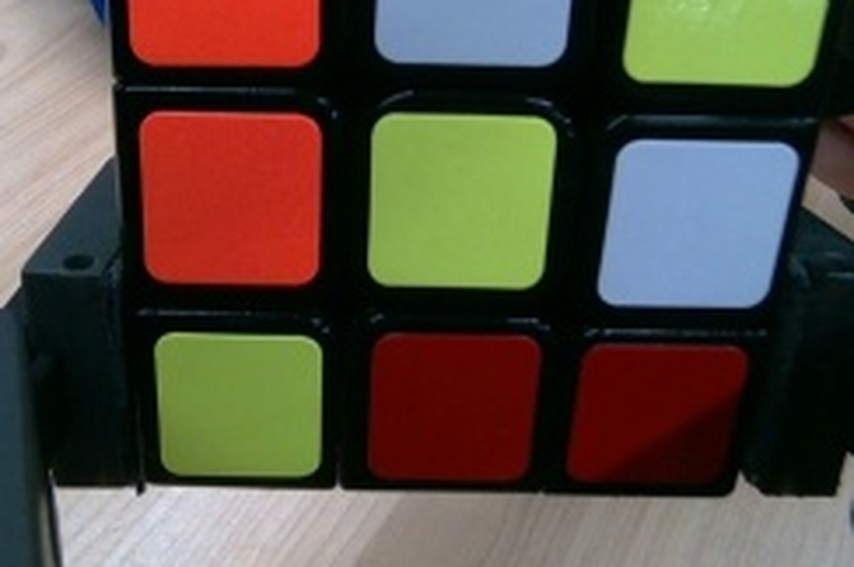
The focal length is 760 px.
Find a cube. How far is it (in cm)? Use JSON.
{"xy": [460, 169], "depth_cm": 6.8}
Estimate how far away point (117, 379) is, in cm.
7.4
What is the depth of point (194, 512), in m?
0.175
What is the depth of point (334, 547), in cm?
17.2
